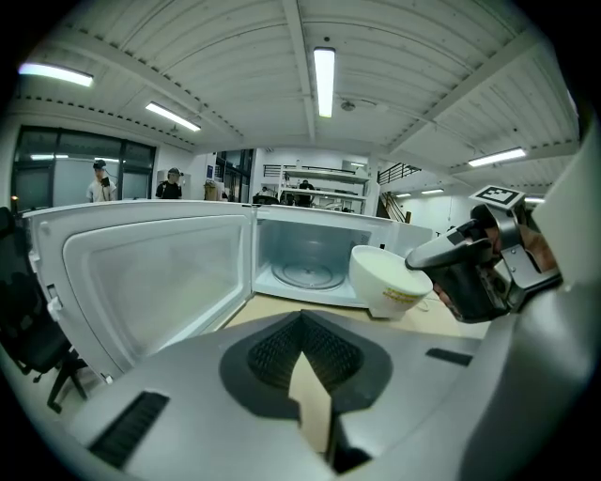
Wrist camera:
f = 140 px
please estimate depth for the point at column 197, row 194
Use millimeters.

Approximately 3844 mm

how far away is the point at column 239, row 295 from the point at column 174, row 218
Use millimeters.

Approximately 239 mm

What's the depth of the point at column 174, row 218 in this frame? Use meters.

Approximately 0.153 m

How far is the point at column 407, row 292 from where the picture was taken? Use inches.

Approximately 4.3 in

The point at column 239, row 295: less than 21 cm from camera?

No

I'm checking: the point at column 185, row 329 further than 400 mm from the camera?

No

